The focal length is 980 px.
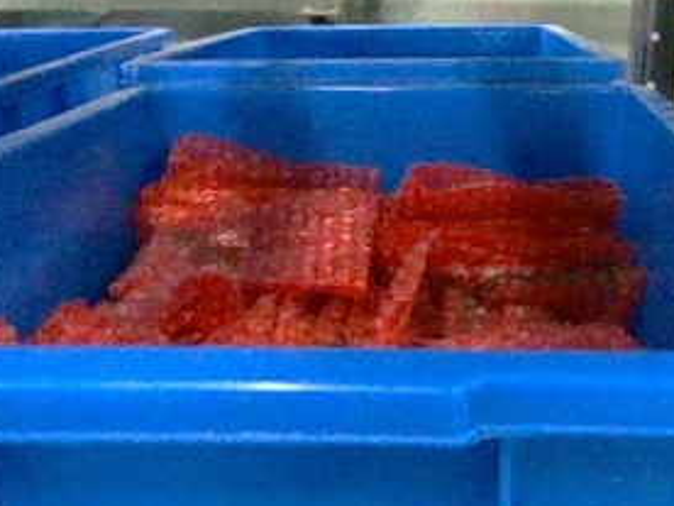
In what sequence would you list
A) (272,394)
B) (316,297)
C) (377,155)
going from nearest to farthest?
(272,394)
(316,297)
(377,155)

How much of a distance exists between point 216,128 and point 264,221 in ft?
0.419

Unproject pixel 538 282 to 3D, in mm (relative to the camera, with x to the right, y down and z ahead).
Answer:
(117, 17, 558)

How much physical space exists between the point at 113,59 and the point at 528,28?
0.452 m

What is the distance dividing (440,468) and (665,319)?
286 mm

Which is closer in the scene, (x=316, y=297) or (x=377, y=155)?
(x=316, y=297)

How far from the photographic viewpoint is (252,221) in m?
0.594

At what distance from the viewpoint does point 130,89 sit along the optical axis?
2.276ft

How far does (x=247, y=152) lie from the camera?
65.9cm

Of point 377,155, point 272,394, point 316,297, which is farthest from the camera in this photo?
point 377,155

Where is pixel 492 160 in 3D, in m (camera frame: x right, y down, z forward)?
(0.108, -0.063, 0.677)

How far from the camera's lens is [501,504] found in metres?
0.230

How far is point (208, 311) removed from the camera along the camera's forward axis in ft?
1.558

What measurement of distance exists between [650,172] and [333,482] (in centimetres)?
36.5

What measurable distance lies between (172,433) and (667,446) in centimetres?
11.5

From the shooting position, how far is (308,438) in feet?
0.723

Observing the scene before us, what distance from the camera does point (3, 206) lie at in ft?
1.585

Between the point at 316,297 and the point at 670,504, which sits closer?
the point at 670,504

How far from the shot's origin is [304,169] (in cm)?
65.2

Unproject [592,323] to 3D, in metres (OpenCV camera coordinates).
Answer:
(0.147, 0.041, 0.549)

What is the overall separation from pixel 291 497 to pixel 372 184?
418mm

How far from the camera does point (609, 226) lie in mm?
579
